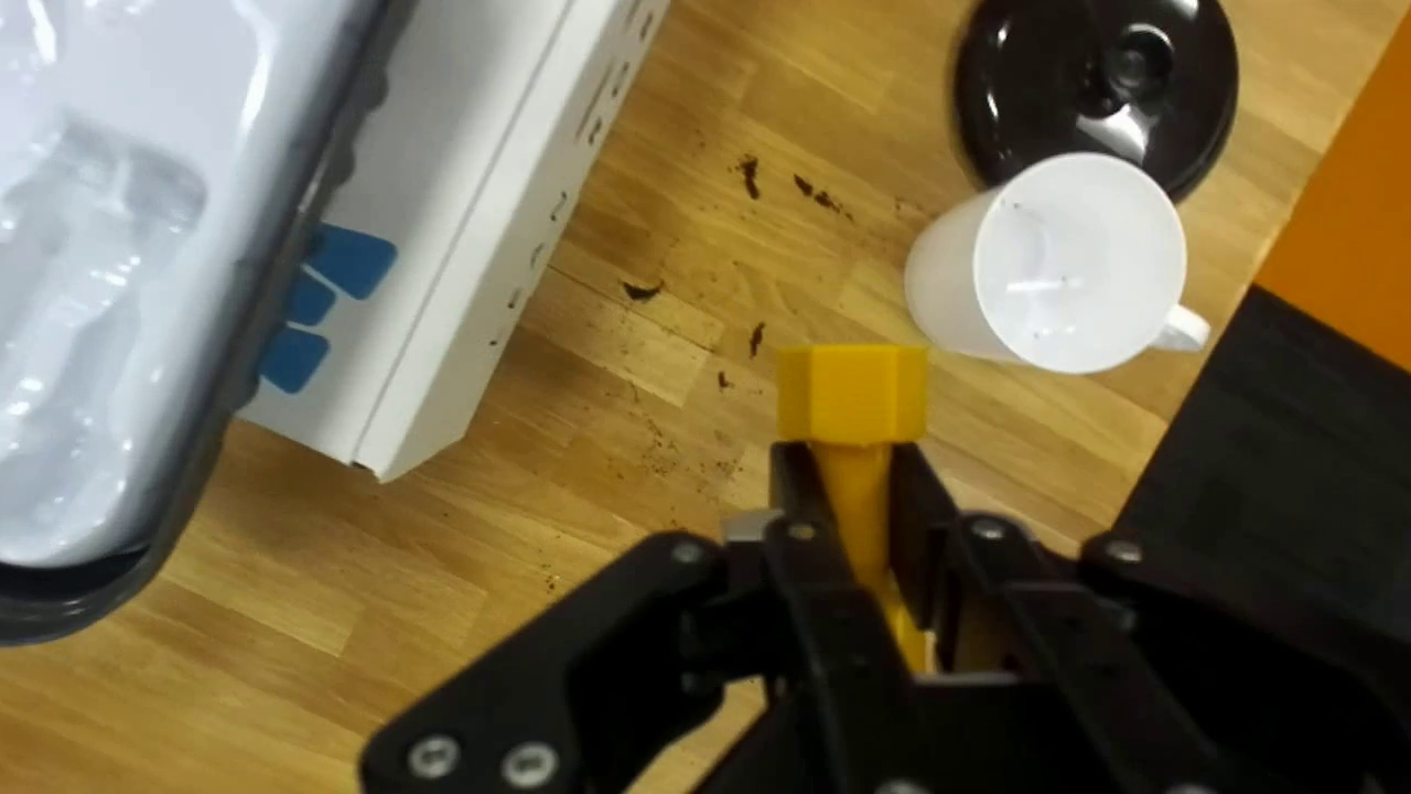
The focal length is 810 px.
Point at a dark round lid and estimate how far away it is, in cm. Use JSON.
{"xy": [1102, 82], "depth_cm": 32.6}
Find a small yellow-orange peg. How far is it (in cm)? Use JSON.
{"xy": [852, 394], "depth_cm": 16.1}
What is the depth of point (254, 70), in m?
0.172
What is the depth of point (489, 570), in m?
0.349
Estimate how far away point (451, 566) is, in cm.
34.7
